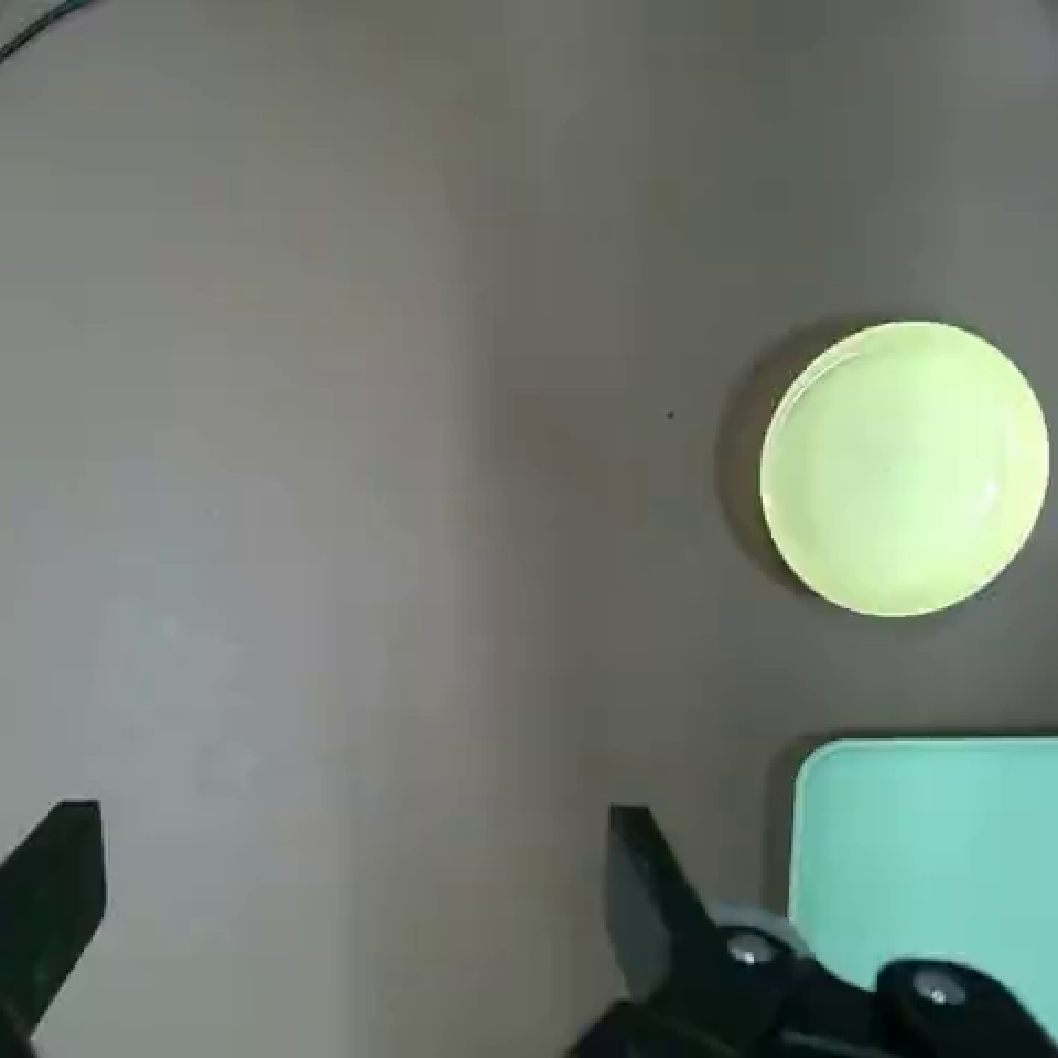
Question: the yellow plate, width
Use a full sentence.
Answer: The real width of the yellow plate is roughly 7.4 inches.

